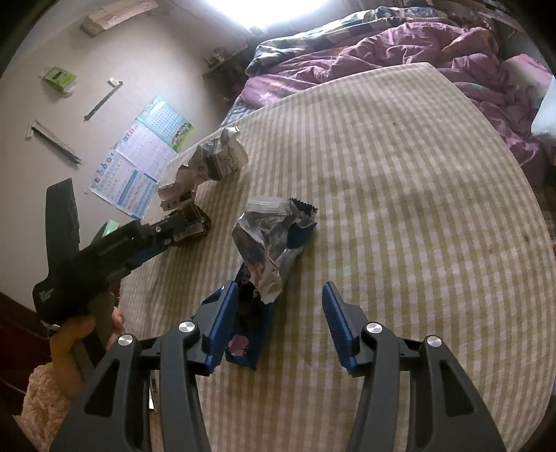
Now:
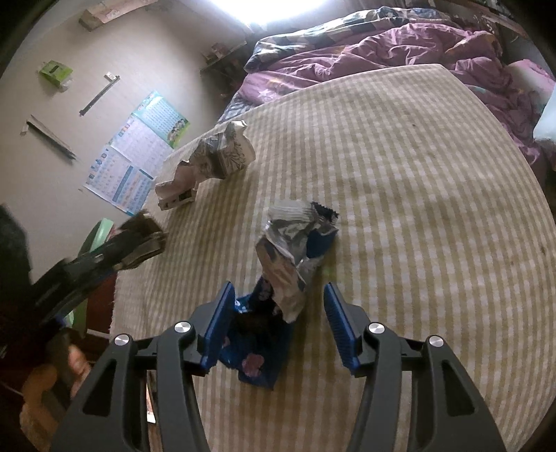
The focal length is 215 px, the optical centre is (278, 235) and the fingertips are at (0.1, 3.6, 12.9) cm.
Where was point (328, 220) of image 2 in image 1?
[307, 215]
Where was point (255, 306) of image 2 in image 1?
[240, 291]
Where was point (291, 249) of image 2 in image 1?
[269, 239]
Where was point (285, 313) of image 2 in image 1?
[262, 294]
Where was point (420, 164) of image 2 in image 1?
[398, 160]
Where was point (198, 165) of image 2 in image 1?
[196, 168]
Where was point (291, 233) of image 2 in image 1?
[270, 225]
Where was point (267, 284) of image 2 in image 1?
[247, 269]
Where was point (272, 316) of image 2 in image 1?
[253, 299]
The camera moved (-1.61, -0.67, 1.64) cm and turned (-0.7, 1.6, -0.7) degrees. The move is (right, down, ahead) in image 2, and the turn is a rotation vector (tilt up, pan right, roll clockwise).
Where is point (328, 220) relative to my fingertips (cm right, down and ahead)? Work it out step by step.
Match in image 1: (307, 215)
Lens distortion: small
Corrected for the turn = (307, 215) rotated by (0.7, -1.6, 0.7) degrees = (301, 213)
Parallax in x = 301 − 328 = -27 px
Pixels from centre = 301 − 278 = 23 px
Depth = (focal length × move right − pixels from centre × move ahead) / parallax = (215 × (-1.61) − 23 × 1.64) / (-27) = (-346.15 − 37.72) / (-27) = -383.87 / (-27) = 14.2 cm
Right of the camera = (x − centre x) × depth / focal length = (328 − 278) × 14.2 / 215 = 3.3 cm
Down from the camera = (y − centre y) × depth / focal length = (220 − 235) × 14.2 / 215 = -1.0 cm
From the fingertips = (right, down, depth) − fingertips = (3.3, -1.0, 14.2) − (0.1, 3.6, 12.9) = (3.2, -4.6, 1.3) cm
Between the fingers? no
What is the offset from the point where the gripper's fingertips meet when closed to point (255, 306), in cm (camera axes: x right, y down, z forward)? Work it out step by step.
Match in image 1: (240, 291)
Lens distortion: small
Corrected for the turn = (240, 291) rotated by (0.7, -1.6, 0.7) degrees = (233, 288)
Parallax in x = 233 − 255 = -22 px
Pixels from centre = 233 − 278 = -45 px
Depth = (focal length × move right − pixels from centre × move ahead) / parallax = (215 × (-1.61) − (-45) × 1.64) / (-22) = (-346.15 − (-73.8)) / (-22) = -272.35 / (-22) = 12.4 cm
Right of the camera ≈ -1.4 cm
Down from the camera ≈ 4.3 cm
From the fingertips = (right, down, depth) − fingertips = (-1.4, 4.3, 12.4) − (0.1, 3.6, 12.9) = (-1.5, 0.7, -0.5) cm
Between the fingers? yes
